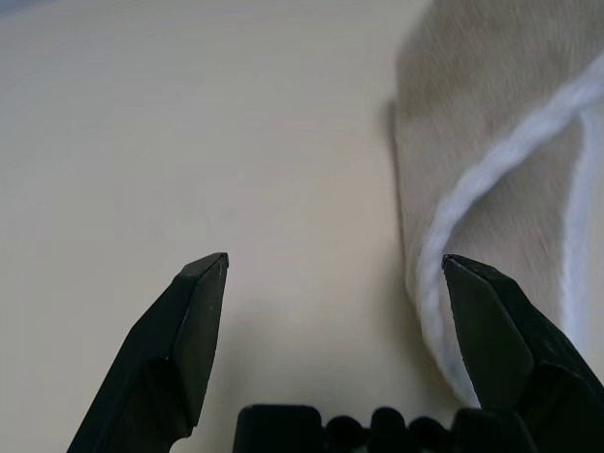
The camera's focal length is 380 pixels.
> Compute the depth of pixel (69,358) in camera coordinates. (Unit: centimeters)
About 19.1 centimeters
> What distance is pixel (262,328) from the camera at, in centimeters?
About 18.4 centimeters
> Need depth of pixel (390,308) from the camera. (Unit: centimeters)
About 17.9 centimeters
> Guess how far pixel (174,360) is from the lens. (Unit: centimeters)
About 7.3 centimeters
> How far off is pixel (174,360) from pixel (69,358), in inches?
About 6.2 inches
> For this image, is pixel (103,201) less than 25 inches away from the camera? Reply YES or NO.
YES
